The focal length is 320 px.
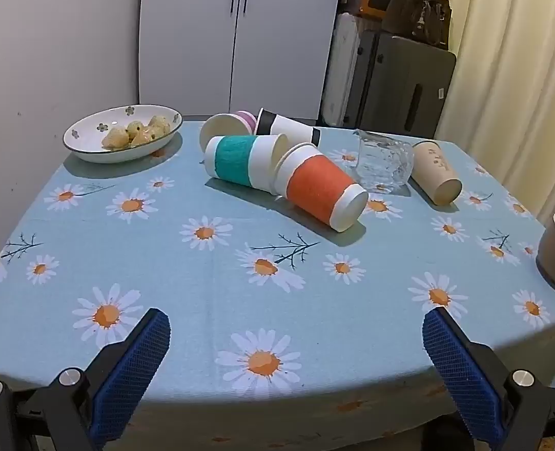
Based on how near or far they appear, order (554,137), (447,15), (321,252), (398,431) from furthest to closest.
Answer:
(447,15) > (554,137) > (398,431) > (321,252)

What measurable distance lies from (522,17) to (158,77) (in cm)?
167.7

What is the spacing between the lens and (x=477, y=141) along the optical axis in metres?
1.07

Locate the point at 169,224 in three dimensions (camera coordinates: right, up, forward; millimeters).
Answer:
(-116, 1, 329)

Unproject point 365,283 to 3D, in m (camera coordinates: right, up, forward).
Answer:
(0.083, -0.055, 0.290)

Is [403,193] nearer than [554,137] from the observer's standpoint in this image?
Yes

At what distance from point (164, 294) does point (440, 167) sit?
1.268ft

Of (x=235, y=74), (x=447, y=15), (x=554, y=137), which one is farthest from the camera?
(x=235, y=74)

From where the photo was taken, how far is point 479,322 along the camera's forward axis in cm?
25.5

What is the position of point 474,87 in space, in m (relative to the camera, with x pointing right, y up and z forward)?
(0.800, 0.572, 1.026)

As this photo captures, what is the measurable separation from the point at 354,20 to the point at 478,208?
4.102 feet

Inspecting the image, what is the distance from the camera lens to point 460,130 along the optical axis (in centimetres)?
115.7

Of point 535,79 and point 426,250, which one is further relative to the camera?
point 535,79

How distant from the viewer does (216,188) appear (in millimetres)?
393

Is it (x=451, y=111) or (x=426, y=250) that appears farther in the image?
(x=451, y=111)

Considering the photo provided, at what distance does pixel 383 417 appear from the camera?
0.28m

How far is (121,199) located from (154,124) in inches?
6.61

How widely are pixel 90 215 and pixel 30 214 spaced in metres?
0.10

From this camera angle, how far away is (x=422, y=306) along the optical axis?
0.886 ft

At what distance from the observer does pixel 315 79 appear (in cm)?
158.4

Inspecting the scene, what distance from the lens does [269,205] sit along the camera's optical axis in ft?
1.23

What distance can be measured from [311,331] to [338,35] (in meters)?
1.60

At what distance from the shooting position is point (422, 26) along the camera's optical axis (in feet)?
3.26
